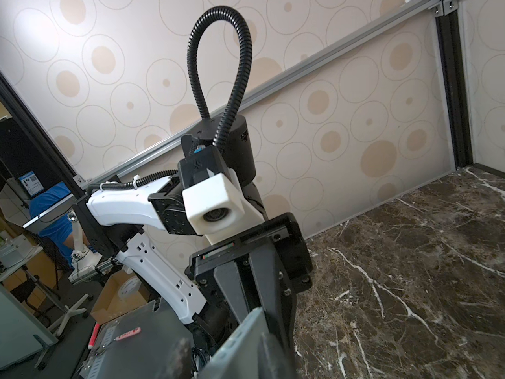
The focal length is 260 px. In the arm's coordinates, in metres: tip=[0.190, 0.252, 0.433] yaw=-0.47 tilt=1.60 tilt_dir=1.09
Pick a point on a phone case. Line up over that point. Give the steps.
Phone case: pixel (232, 374)
Going straight down, the gripper lands: below the image
Offset right in the image ~ 0.010 m
Offset up in the image ~ -0.019 m (as if seen from straight overhead; perspective puts the point's pixel above the landing spot)
Image right, in the arm's axes = (cos(yaw), sin(yaw)) = (cos(-0.47), sin(-0.47)) = (0.892, -0.453)
Image up, in the arm's axes = (-sin(yaw), cos(yaw)) = (0.453, 0.892)
Move = offset right * image right + offset up * image up = 0.010 * (0.892, -0.453) + (-0.019) * (0.453, 0.892) = (0.000, -0.021) m
Target = tip + move = (0.190, 0.252) + (0.000, -0.021) = (0.190, 0.231) m
Distance to move = sqrt(0.000**2 + (-0.021)**2) = 0.021 m
Lined up to begin with (within 0.02 m)? 0.021 >= 0.02, so no
